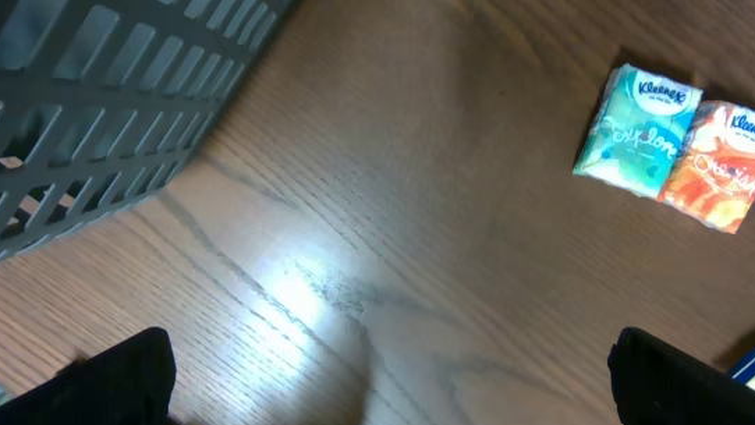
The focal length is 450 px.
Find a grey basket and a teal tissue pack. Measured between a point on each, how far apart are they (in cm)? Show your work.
Grey basket: at (103, 36), depth ≈ 15.3 cm
Teal tissue pack: at (649, 103), depth ≈ 28.2 cm
Offset in the image plane ≈ 26.1 cm
Depth offset = 28.2 - 15.3 = 12.9 cm
Distance = √(offset in the image plane² + depth offset²) = √(26.1² + 12.9²) = 29.1 cm
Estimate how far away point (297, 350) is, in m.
0.34
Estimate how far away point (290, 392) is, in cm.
34.7
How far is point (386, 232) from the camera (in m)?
0.33
